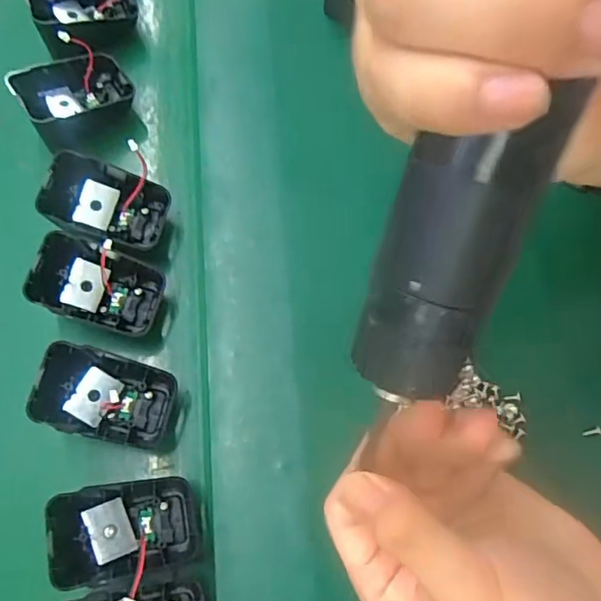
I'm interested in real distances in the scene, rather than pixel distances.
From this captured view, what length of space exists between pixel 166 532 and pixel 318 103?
28.0 cm

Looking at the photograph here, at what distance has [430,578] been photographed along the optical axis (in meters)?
0.181

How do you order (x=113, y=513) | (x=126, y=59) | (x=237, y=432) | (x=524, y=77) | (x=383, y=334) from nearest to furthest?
(x=524, y=77) < (x=383, y=334) < (x=113, y=513) < (x=237, y=432) < (x=126, y=59)

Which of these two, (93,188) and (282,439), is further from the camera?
(93,188)

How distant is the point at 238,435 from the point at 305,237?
0.126 metres

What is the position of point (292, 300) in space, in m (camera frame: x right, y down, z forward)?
(-0.005, 0.000, 0.324)

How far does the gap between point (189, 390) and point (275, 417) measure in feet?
0.181

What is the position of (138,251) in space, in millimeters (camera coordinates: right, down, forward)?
(-100, -29, 333)

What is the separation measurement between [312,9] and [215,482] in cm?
31.7

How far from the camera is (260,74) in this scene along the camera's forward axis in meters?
0.375

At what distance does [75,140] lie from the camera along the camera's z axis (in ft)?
1.141

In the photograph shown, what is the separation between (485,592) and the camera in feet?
0.578

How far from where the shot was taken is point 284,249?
1.100ft

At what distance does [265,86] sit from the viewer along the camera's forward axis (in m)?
0.373

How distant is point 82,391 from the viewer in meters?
0.286

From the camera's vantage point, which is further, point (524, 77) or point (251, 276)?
point (251, 276)

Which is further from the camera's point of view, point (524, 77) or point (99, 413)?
point (99, 413)

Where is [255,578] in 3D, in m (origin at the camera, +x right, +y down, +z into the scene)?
(-0.023, 0.145, 0.274)

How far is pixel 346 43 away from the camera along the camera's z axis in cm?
37.8

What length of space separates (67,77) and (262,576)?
12.86 inches

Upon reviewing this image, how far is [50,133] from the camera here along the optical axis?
33.7cm

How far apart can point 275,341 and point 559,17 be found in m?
0.229

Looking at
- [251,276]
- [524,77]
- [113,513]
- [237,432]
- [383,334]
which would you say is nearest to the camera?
[524,77]
